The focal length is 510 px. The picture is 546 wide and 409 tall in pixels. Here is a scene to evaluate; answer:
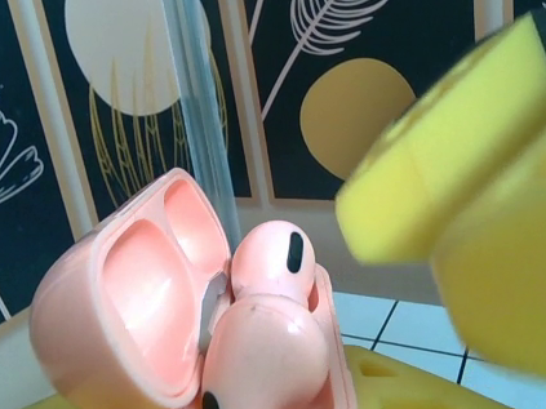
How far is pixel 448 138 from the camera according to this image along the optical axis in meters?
0.11

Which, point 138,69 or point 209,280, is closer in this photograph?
point 209,280

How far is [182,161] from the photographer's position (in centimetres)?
80.5

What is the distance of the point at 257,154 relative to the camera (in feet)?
2.65

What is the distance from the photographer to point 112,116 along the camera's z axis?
2.209 feet

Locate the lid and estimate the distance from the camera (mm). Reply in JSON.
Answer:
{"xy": [131, 310], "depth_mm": 64}

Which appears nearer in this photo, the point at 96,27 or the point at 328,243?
the point at 96,27

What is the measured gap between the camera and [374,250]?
10.6 centimetres

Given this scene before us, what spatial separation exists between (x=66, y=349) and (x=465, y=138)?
0.09 metres

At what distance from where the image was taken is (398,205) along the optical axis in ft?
0.35

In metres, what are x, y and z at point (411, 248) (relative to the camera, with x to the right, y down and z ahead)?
(0.029, 0.009, 0.107)

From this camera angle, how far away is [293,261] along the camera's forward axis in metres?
0.09

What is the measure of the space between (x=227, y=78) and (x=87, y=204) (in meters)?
0.29

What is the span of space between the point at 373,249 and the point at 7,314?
55.8 centimetres

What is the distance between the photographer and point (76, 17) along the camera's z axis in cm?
61.2

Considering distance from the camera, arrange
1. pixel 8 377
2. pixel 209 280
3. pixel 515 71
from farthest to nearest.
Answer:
pixel 8 377 → pixel 515 71 → pixel 209 280

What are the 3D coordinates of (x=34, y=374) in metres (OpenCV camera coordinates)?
(-0.275, 0.196, 0.588)

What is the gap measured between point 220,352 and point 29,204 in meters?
0.58
